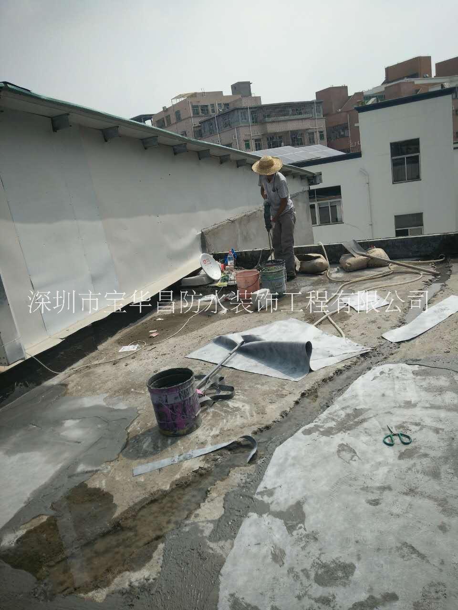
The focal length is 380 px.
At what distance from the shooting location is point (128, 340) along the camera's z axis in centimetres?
620

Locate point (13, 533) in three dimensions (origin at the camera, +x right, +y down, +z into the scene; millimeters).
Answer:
(-1462, 1549, 2609)

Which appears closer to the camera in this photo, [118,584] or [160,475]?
[118,584]

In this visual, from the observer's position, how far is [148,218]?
26.9ft

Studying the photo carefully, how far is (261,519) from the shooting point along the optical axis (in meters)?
2.36

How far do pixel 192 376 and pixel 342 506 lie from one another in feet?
5.21

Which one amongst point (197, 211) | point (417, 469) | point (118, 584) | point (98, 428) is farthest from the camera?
point (197, 211)

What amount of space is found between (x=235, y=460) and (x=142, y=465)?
74 cm

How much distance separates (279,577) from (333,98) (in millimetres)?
50327

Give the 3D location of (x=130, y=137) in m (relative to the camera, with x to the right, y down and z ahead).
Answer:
(-2.02, -3.42, 7.83)

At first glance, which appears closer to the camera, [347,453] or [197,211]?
[347,453]

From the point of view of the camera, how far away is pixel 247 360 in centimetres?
461

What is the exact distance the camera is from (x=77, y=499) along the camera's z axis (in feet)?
9.21

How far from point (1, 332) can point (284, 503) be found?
12.5ft

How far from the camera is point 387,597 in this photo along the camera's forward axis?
71.6 inches

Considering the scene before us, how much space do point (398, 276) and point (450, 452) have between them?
4973mm

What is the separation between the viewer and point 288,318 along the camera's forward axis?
586 cm

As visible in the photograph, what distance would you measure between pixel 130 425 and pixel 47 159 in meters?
4.39

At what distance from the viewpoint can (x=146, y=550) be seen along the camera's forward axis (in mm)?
2299

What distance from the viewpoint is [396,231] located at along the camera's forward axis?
1925 cm

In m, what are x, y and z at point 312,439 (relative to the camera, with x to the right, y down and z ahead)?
(0.66, 1.06, 3.02)

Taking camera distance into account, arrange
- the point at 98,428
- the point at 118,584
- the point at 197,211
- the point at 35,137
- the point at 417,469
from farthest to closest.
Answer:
1. the point at 197,211
2. the point at 35,137
3. the point at 98,428
4. the point at 417,469
5. the point at 118,584

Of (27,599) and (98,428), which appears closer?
(27,599)
